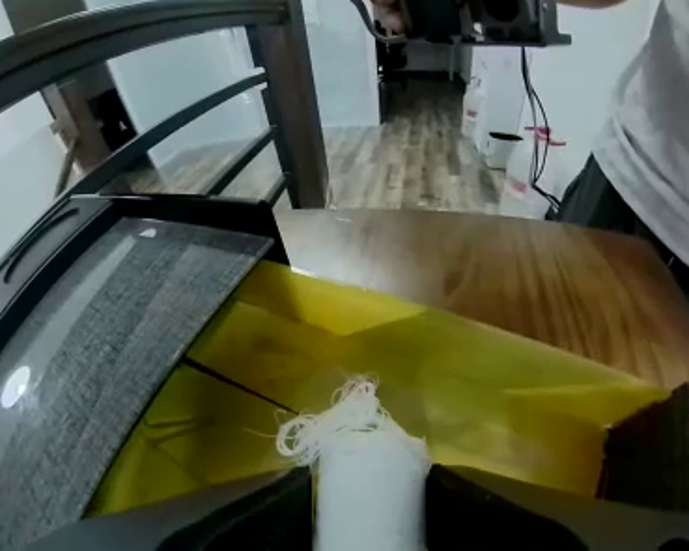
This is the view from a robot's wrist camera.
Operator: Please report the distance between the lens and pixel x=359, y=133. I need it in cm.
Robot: It's roughly 293.2 cm from the lens.
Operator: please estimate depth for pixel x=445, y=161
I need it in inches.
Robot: I'd estimate 86.0 in.
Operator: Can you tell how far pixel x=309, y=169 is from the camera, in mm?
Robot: That's 1389 mm.
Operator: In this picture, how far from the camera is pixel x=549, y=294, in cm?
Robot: 17.6 cm from the camera.
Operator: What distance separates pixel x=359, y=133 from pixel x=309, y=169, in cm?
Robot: I get 185.8 cm.
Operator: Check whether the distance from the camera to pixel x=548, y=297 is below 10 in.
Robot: Yes.
